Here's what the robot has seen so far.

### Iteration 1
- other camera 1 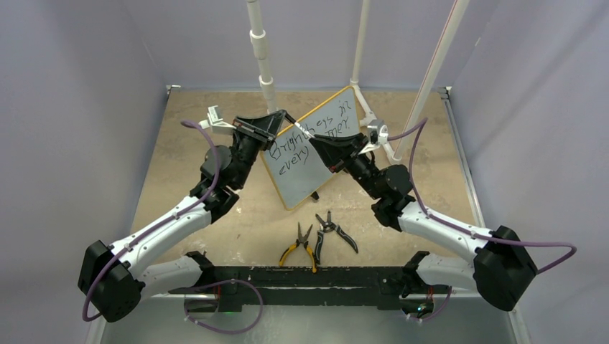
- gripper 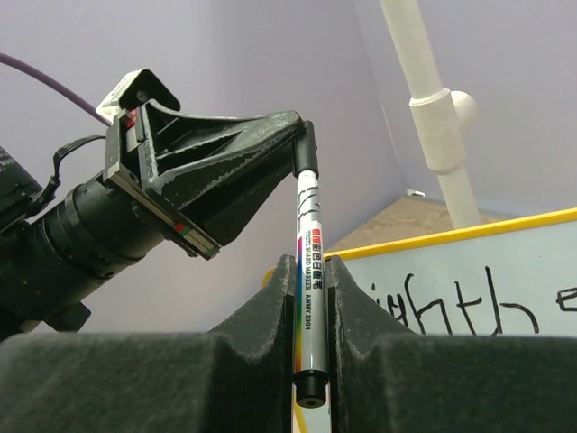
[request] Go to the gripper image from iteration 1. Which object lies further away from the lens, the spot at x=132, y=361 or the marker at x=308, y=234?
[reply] marker at x=308, y=234

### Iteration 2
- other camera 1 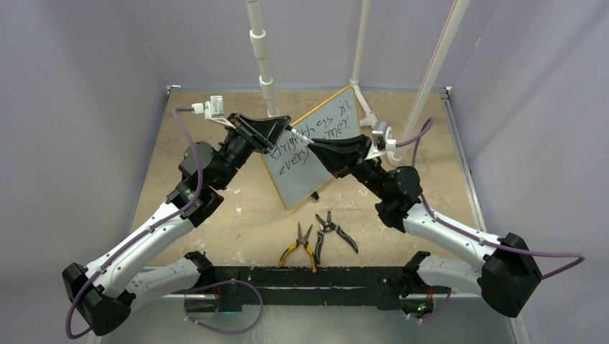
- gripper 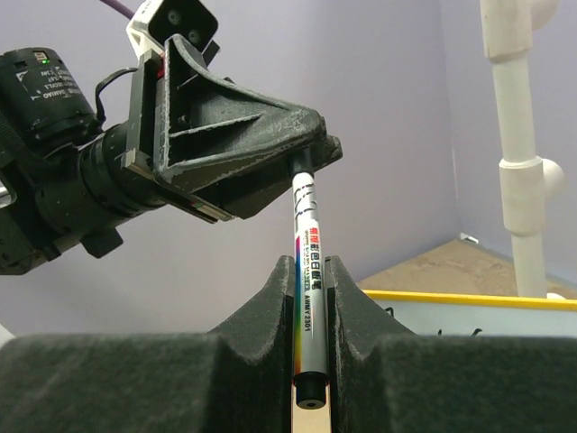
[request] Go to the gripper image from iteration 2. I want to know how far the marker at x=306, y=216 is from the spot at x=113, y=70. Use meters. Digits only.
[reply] 0.603
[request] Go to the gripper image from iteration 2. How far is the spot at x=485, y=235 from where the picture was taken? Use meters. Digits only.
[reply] 0.854
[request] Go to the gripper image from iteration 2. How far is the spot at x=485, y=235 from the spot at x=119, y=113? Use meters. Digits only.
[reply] 0.775
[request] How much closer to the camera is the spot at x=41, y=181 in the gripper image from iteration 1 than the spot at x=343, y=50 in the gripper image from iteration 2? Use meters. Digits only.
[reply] 0.122
